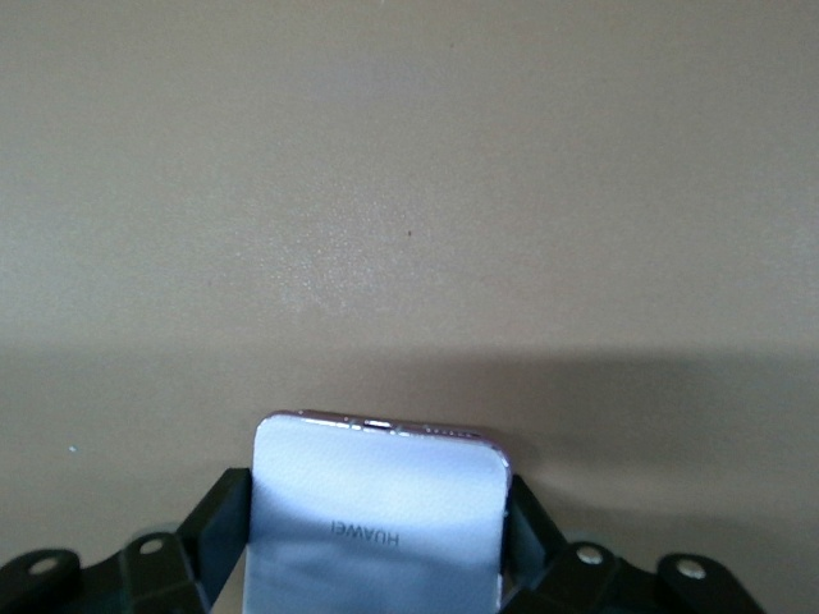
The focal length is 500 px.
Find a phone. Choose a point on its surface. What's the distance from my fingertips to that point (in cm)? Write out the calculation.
Where the fingertips would meet: at (380, 489), depth ~ 16.4 cm
Phone: at (376, 514), depth ~ 13.3 cm
Ahead = object depth - fingertip depth = 13.3 - 16.4 = -3.1 cm
Right of the fingertips ~ 0.1 cm
Down from the fingertips ~ -0.4 cm
Distance = sqrt(ahead**2 + right**2 + down**2) = sqrt((-3.1)**2 + 0.1**2 + (-0.4)**2) = 3.1 cm
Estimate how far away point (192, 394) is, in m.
0.162
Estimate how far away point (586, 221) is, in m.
0.146
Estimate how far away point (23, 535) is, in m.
0.169
